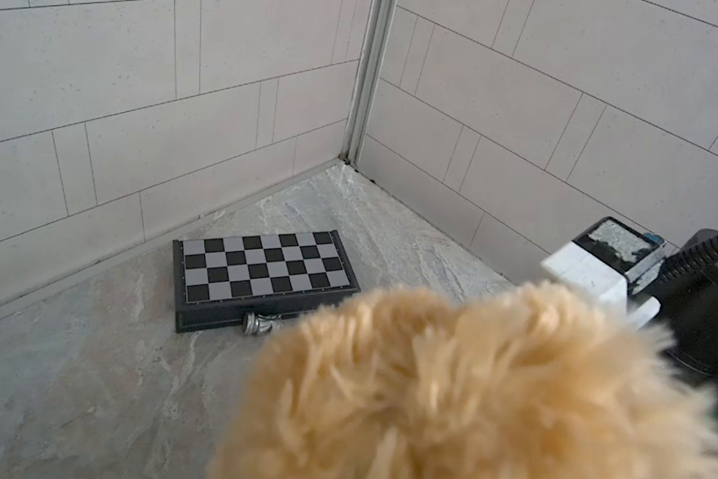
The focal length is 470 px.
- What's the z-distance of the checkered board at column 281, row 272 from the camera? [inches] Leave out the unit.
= 26.4
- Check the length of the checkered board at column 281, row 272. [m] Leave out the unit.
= 0.243
